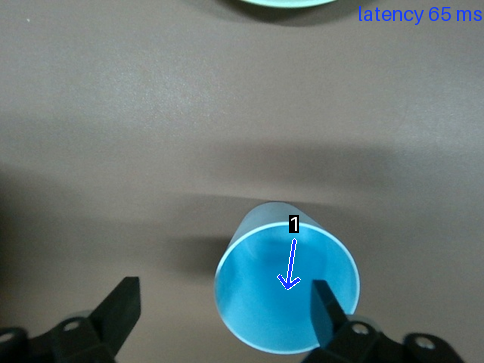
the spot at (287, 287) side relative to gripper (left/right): Right.
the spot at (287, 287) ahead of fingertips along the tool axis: 1.9 inches.
